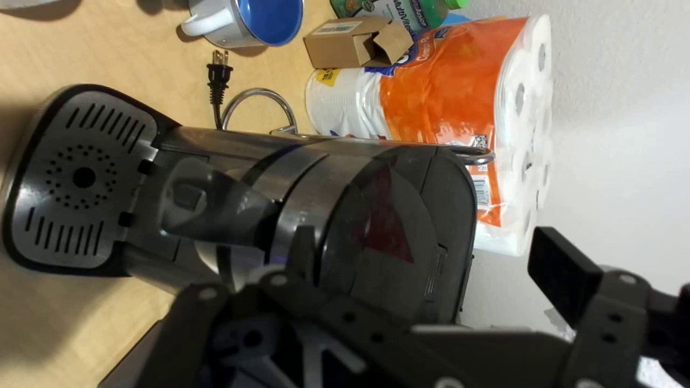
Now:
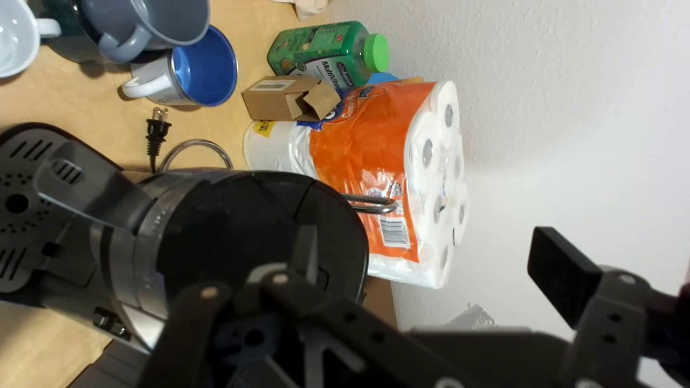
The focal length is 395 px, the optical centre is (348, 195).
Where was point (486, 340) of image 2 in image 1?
on the gripper
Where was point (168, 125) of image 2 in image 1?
[230, 69]
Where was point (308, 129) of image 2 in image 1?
[378, 76]
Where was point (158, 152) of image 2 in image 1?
[221, 100]
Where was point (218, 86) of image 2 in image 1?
[281, 24]
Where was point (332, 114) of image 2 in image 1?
[405, 58]
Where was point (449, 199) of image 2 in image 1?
[536, 156]
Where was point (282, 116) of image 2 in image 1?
[348, 62]
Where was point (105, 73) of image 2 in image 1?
[163, 10]
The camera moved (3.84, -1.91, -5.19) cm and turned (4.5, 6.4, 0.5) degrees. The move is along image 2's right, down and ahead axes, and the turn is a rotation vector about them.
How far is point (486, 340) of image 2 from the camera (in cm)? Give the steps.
Same point in image 1: it moves with the camera, so can't triangulate
Depth by eye ≈ 9.4 cm
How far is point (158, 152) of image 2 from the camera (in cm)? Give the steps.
Same point in image 1: (221, 100)
Lens distortion: small
Without the rotation = (221, 100) rotated by (-4.5, -6.4, -0.5) degrees = (172, 130)
Parallax in y = 130 − 152 = -22 px
Pixels from centre = 130 − 195 = -65 px
Depth = (focal length × move down − pixels from centre × move ahead) ÷ parallax = (395 × (-1.91) − (-65) × (-5.19)) ÷ (-22) = (-754.45 − 337.35) ÷ (-22) = -1091.8 ÷ (-22) = 49.6 cm
